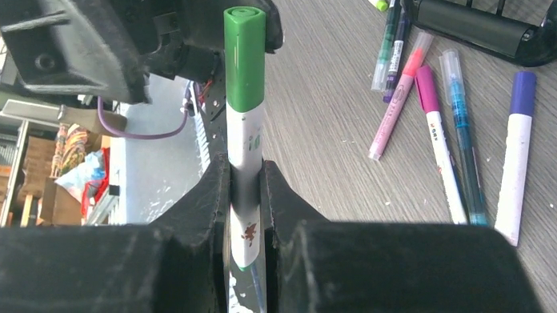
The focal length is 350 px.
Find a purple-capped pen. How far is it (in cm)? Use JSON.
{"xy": [406, 24], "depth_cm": 31.7}
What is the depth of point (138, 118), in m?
0.89
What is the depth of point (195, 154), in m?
0.59
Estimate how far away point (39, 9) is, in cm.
12.7
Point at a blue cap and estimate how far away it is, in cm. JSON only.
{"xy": [526, 78], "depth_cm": 23.0}
